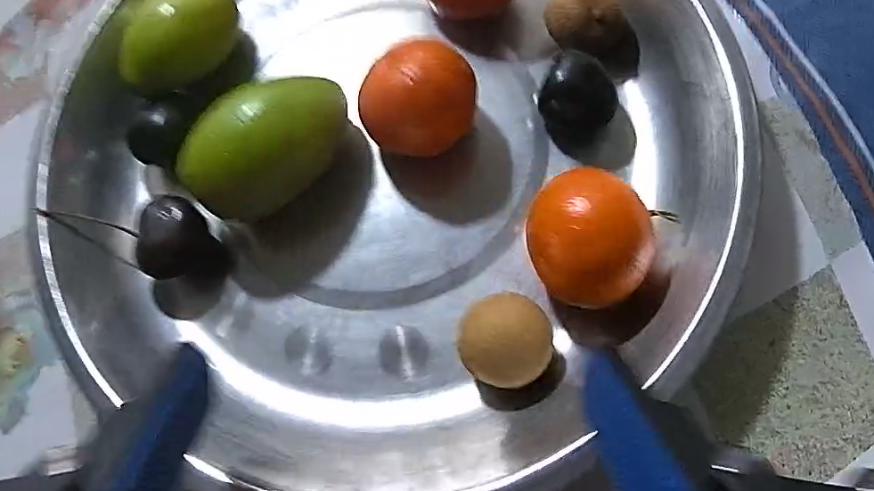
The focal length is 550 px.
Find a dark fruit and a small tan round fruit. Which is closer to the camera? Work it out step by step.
Dark fruit: pixel (575, 95), depth ≈ 15.5 cm
Small tan round fruit: pixel (507, 337), depth ≈ 13.4 cm
Compare the depths: 13.4 < 15.5
Closer to the camera: small tan round fruit
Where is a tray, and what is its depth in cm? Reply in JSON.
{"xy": [348, 417], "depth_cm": 14.9}
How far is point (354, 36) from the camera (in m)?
0.197
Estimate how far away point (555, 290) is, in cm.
13.6
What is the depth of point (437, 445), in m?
0.136
